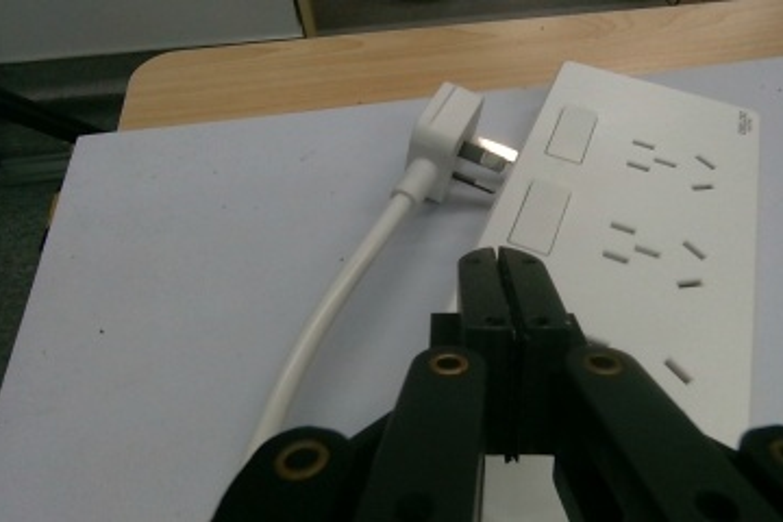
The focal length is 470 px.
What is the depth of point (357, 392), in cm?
14.8
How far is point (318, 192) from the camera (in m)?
0.192
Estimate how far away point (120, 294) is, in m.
0.162
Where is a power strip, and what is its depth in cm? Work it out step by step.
Location: (625, 201)
Opposite edges: (513, 167), (753, 284)
Span in the image = sqrt((753 - 513)^2 + (284 - 167)^2) = 267 px
Actual span: about 8.6 cm
Distance from the camera = focal length * actual span / span in the image = 470 * 8.6 / 267 = 15.1 cm
